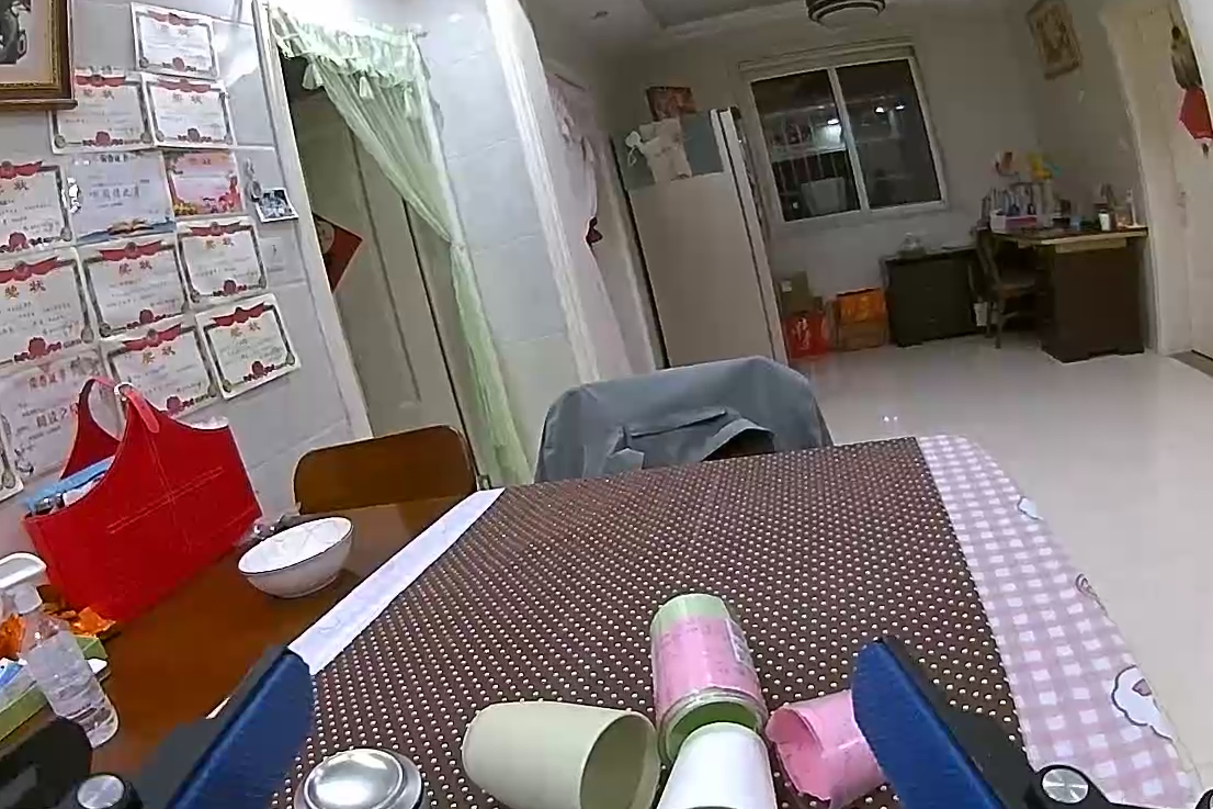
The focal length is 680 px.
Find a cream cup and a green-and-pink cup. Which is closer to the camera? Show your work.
Cream cup: at (564, 768), depth ≈ 32.7 cm
Green-and-pink cup: at (706, 670), depth ≈ 38.5 cm
Compare the depths: 32.7 < 38.5
Closer to the camera: cream cup
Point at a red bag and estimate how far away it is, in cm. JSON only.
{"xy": [147, 516], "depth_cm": 93.1}
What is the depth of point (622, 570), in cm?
68.6
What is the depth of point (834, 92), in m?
4.287
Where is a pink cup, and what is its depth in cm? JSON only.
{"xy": [822, 752], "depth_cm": 30.8}
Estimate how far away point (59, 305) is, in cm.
96.8
